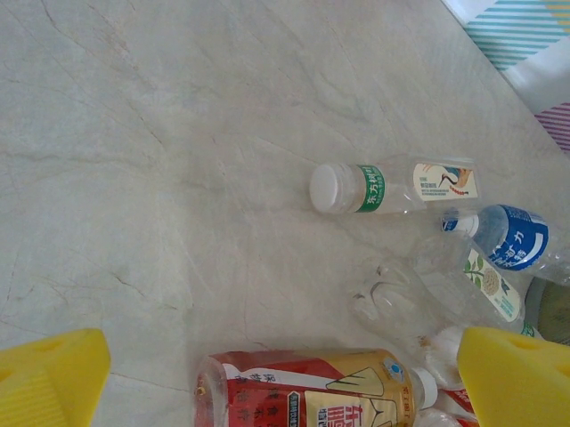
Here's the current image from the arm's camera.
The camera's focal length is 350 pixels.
[request] Imagine looking back at the camera from the far side of the scene. Would the blue-labelled bottle at pixel x=508, y=236 be on your right or left compared to the green-labelled bottle at pixel x=392, y=185?
[reply] left
[request] If the robot shifts sideways to the camera's right, does it go toward or away from the green-labelled bottle at pixel x=392, y=185?
[reply] toward
[request] To crop the red-and-gold bottle at pixel x=313, y=387 out of the photo while keeping the blue-labelled bottle at pixel x=508, y=236, which edge should you trim from: top or bottom?
[reply] bottom
[request] Were the wrist camera rolled upside down about its lens axis, would the blue-labelled bottle at pixel x=508, y=236 show up to the left or right of the red-and-gold bottle at pixel x=313, y=387?
[reply] left
[request] Would the red-and-gold bottle at pixel x=313, y=387 take up more of the picture if it were relocated to the blue-labelled bottle at pixel x=508, y=236's position?
[reply] no
